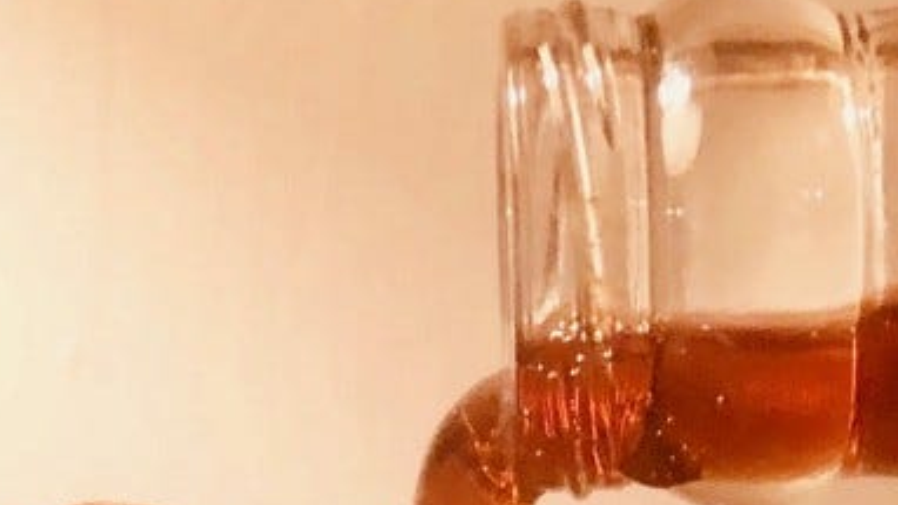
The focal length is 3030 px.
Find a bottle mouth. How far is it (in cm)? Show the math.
Position in the image: (579, 236)
Edges: (574, 1), (579, 489)
Apparent size = √((579 − 574)² + (489 − 1)²) = 488 px
Physical size ≈ 3.4 cm
Distance = focal length × physical size ÷ apparent size = 3030 × 3.4 ÷ 488 = 21.1 cm
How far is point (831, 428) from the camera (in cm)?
20.8
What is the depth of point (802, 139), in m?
0.207
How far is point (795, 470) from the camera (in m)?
0.208
